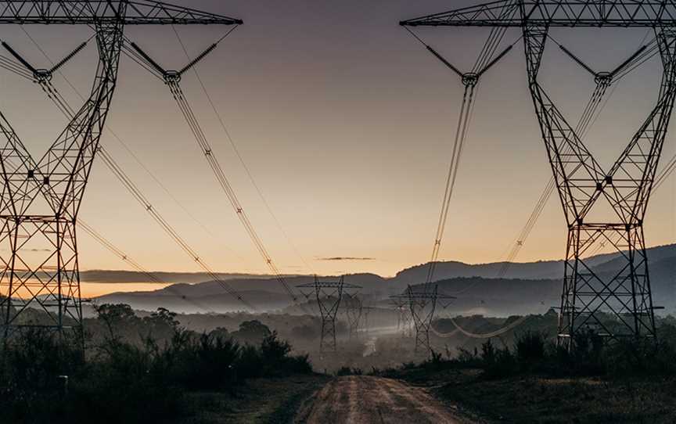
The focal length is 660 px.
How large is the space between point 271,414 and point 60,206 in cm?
2046

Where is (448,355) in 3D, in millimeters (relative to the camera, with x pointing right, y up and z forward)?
(10933, -14178, 65000)

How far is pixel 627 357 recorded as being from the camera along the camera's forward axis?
1206 inches

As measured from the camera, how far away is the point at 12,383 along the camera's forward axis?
2234cm

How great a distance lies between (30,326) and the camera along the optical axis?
3045 cm

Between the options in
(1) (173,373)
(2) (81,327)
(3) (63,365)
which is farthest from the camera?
(2) (81,327)

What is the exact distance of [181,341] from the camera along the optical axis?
35406 millimetres

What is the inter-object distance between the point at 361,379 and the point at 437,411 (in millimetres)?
24139

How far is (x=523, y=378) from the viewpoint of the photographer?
113ft

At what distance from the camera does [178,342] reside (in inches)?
1394

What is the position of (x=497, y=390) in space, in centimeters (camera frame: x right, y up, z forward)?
(762, -855, 3148)

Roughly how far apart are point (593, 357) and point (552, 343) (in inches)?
483

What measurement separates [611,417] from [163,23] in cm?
3285

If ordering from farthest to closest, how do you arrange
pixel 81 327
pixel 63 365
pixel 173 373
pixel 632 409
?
pixel 81 327 → pixel 173 373 → pixel 63 365 → pixel 632 409

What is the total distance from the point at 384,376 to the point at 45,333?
34.7m

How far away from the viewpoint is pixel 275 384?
40.4m

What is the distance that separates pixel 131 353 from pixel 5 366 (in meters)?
4.51

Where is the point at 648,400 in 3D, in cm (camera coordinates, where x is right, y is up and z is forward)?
(1044, -636, 2214)

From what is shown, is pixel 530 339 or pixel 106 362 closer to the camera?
pixel 106 362

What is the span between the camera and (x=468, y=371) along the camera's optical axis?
159 ft

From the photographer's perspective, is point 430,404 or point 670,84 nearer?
point 430,404

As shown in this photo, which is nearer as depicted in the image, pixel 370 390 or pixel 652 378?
pixel 652 378

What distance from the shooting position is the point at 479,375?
40250 millimetres
